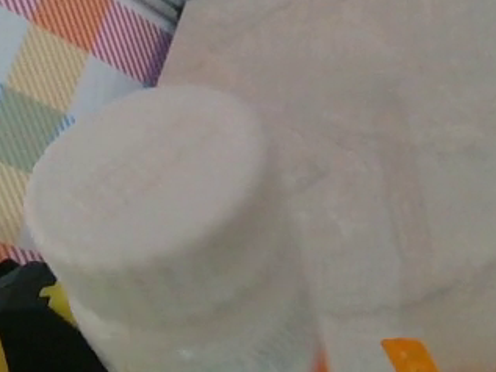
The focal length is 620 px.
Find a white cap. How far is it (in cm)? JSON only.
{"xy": [157, 211], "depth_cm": 9.0}
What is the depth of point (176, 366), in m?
0.100
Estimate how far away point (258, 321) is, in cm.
10.0
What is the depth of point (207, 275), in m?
0.089
